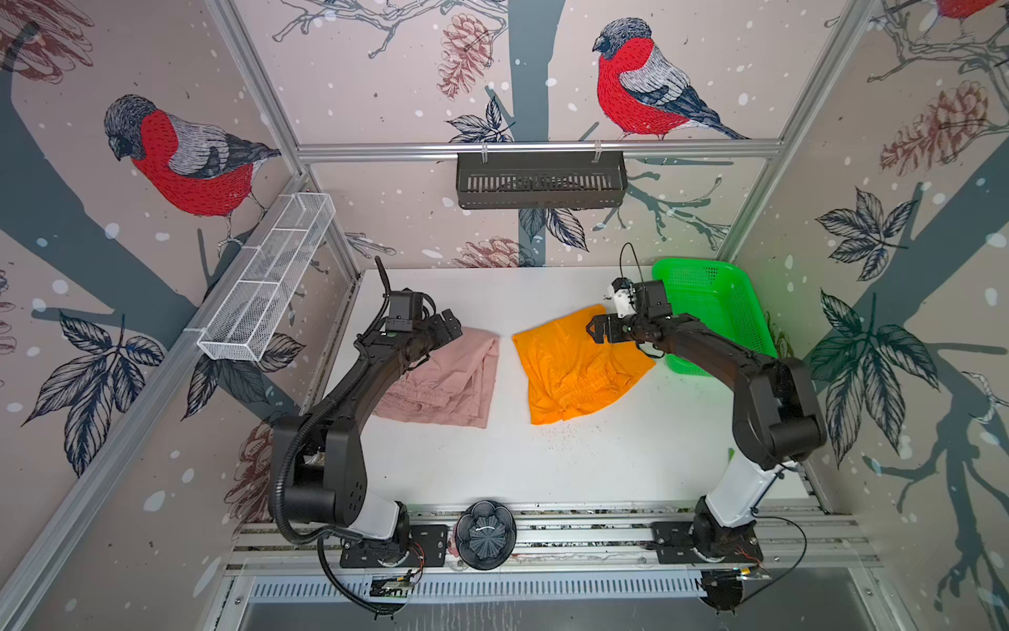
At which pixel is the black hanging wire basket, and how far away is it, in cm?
(498, 183), 107.6 cm
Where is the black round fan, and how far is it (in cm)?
(486, 531), 75.2 cm
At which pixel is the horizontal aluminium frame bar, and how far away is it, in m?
(308, 151), 0.929 m
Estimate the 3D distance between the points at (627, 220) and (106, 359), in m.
1.138
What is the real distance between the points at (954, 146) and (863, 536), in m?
0.723
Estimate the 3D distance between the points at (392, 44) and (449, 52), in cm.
11.7
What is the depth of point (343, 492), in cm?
43.7
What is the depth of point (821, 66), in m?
0.801
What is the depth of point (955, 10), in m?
0.571
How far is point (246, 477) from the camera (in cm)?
78.9
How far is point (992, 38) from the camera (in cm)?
52.3
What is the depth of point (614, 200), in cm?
92.7
